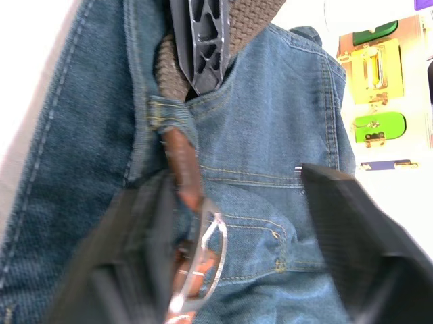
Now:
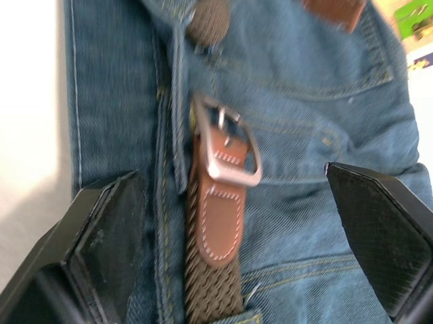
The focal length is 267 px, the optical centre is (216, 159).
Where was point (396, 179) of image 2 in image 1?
on the gripper
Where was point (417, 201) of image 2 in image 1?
on the gripper
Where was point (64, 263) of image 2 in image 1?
on the gripper
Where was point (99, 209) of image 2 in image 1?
on the gripper
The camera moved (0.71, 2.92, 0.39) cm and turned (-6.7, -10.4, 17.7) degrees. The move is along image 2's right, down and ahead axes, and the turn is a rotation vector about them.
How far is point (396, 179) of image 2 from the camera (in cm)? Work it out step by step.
In image 1: it moves with the camera, so can't triangulate
Depth by eye ≈ 7.5 cm
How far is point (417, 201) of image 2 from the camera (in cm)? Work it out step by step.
In image 1: it moves with the camera, so can't triangulate
Depth by eye ≈ 6.7 cm
